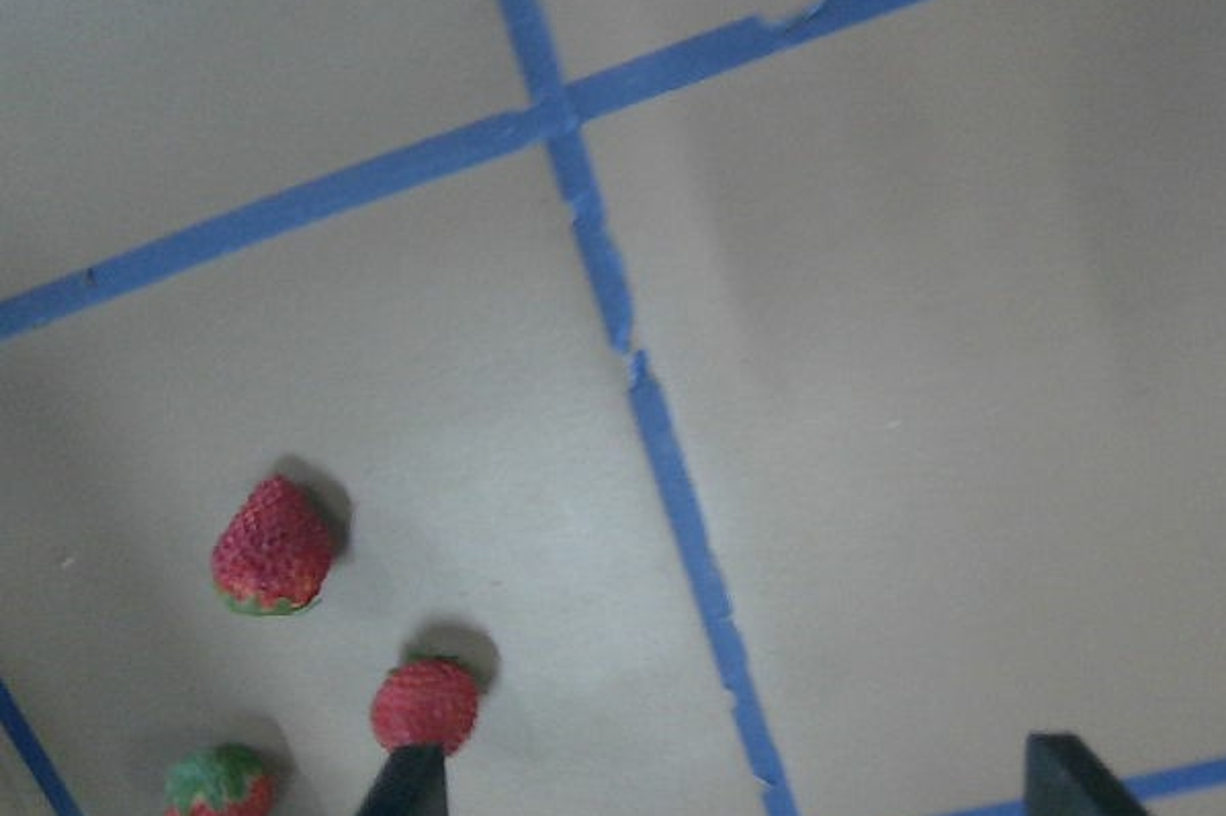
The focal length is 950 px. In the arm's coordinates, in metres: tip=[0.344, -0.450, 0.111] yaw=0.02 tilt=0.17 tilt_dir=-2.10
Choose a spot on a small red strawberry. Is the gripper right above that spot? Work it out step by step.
Small red strawberry: at (271, 559)
Where the gripper would land: (739, 524)
Error right in the picture ≈ -0.124 m
Error up in the picture ≈ -0.001 m
Picture right, in the arm's axes = (cos(yaw), sin(yaw)) = (cos(0.02), sin(0.02)) = (1.000, 0.020)
Picture up, in the arm's axes = (-sin(yaw), cos(yaw)) = (-0.020, 1.000)
Move = error right * picture right + error up * picture up = -0.124 * (1.000, 0.020) + (-0.001) * (-0.020, 1.000) = (-0.124, -0.003) m
New position = tip + move = (0.344, -0.450) + (-0.124, -0.003) = (0.220, -0.453) m
Length of the move = sqrt((-0.124)^2 + (-0.003)^2) = 0.124 m
Lined up (within 0.02 m)? 0.124 >= 0.02, so no
